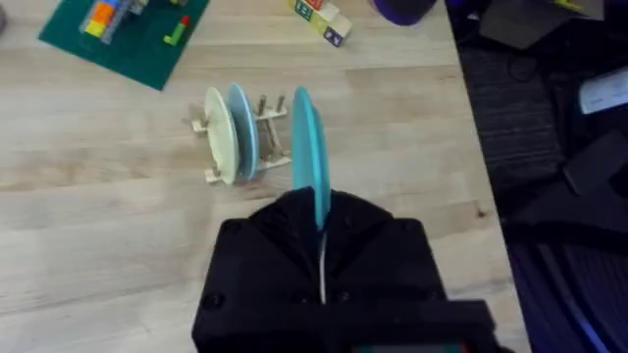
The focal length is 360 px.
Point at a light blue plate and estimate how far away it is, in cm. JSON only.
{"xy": [238, 104], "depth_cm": 39.4}
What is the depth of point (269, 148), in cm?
49.4
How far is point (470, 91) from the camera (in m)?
1.75
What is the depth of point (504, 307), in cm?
53.5
